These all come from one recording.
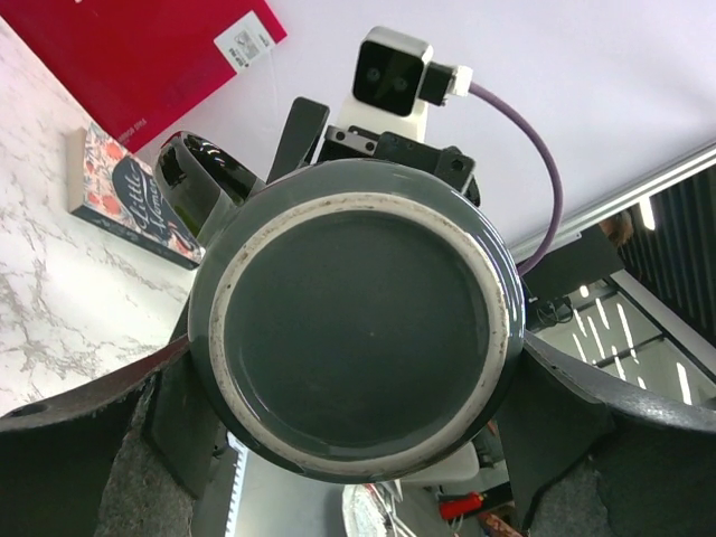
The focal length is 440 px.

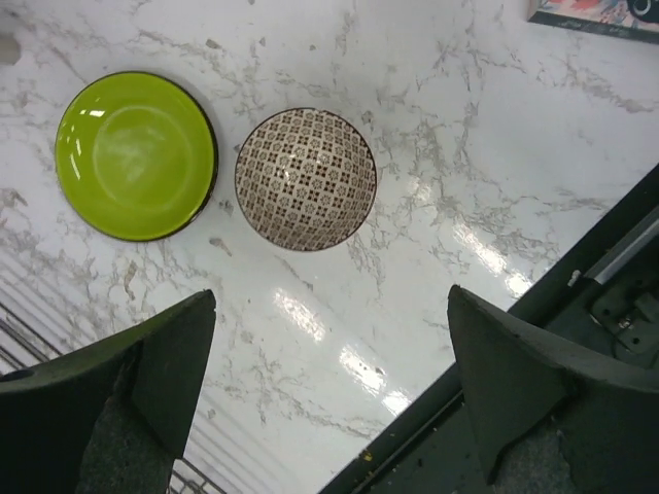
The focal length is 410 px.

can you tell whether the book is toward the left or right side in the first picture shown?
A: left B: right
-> A
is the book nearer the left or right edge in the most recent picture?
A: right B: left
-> A
